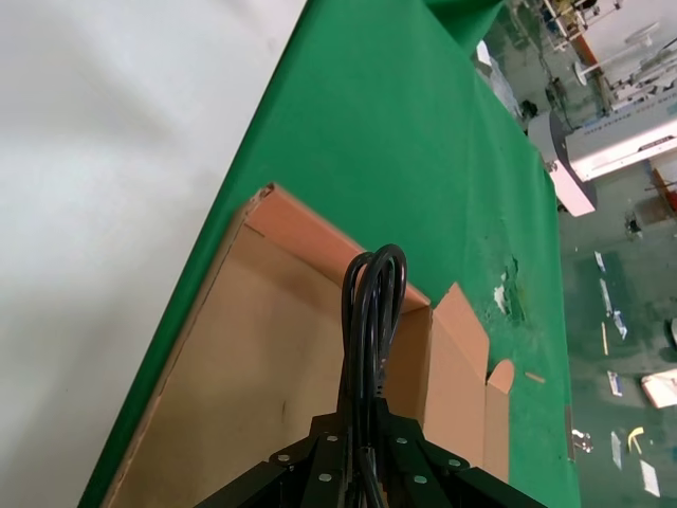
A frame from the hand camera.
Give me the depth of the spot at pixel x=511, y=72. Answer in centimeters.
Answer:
345.5 cm
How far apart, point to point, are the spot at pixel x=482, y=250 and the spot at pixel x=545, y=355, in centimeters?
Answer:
19.2 cm
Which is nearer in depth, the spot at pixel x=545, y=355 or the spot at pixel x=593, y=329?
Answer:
the spot at pixel x=545, y=355
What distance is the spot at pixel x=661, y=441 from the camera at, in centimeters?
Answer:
330.5 cm
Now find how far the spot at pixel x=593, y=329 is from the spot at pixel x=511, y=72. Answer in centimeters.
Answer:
217.8 cm
